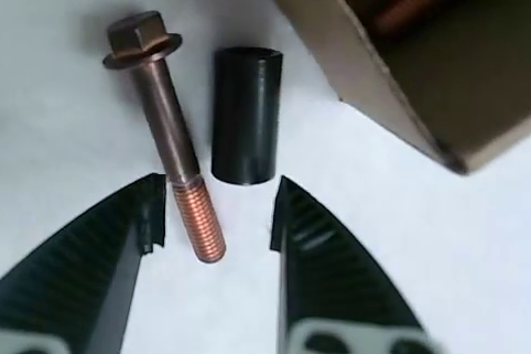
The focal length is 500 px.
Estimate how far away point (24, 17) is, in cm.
12.8
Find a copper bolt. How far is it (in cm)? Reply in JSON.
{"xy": [163, 127], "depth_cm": 12.8}
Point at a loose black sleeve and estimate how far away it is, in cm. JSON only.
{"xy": [249, 115], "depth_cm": 12.7}
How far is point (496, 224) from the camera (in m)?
0.158
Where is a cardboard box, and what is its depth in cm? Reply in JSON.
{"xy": [337, 50], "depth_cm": 10.5}
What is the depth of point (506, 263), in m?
0.163
